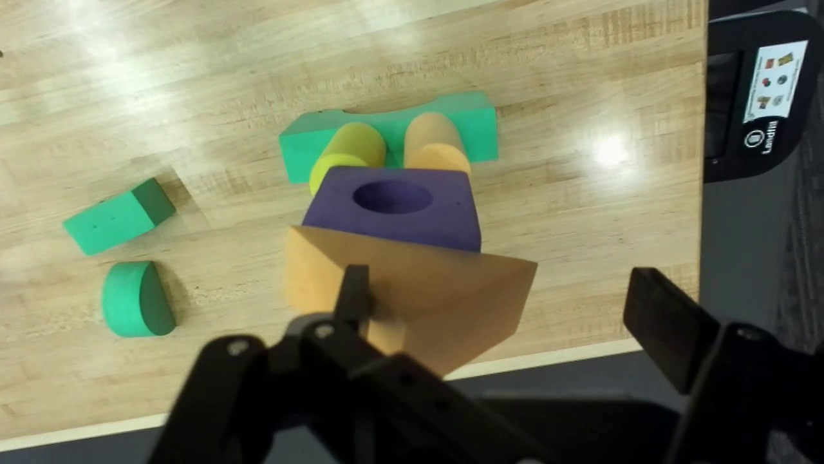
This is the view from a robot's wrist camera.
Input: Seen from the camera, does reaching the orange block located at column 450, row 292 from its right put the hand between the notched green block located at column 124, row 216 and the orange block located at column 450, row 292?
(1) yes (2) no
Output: (2) no
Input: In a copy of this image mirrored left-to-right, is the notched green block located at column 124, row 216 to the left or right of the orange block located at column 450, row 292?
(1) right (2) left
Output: (1) right
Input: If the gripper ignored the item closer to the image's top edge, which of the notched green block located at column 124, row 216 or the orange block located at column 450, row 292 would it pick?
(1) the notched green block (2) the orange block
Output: (2) the orange block
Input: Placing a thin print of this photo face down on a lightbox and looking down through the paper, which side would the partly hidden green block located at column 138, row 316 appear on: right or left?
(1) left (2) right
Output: (2) right
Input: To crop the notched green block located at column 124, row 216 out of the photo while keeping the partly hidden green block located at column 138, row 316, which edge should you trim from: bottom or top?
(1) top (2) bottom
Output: (1) top
